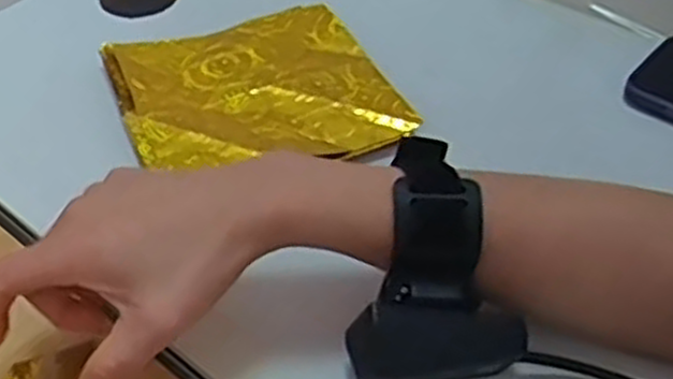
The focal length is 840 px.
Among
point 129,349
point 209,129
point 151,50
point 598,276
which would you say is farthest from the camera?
point 151,50

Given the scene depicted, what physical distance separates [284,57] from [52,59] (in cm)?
16.8

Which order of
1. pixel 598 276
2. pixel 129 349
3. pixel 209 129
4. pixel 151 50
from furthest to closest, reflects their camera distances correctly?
pixel 151 50, pixel 209 129, pixel 598 276, pixel 129 349

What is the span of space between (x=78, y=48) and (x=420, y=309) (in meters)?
0.336

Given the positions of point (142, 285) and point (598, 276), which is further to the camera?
point (598, 276)

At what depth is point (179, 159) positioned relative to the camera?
1.546 ft

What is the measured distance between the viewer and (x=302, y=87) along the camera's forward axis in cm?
51.9

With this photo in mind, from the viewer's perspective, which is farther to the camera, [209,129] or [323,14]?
[323,14]

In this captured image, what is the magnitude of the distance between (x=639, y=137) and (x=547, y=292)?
205 mm

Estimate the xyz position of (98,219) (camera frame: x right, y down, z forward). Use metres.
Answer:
(-0.100, 0.013, 0.347)

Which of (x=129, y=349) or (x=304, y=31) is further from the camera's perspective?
(x=304, y=31)

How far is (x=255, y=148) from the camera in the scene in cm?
47.8

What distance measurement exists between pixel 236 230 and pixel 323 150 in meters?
0.150

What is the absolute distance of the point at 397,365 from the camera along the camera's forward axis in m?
0.370

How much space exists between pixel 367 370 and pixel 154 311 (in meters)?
0.095

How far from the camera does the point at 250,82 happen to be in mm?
517

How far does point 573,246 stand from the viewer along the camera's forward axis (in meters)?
0.366

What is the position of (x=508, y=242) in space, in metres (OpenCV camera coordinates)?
(0.069, 0.021, 0.366)

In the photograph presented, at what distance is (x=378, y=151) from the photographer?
1.590ft

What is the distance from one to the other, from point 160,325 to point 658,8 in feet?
1.243

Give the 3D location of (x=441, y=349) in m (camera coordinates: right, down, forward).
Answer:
(0.043, 0.067, 0.373)

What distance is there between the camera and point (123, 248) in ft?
1.108

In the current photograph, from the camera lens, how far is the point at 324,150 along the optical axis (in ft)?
1.601
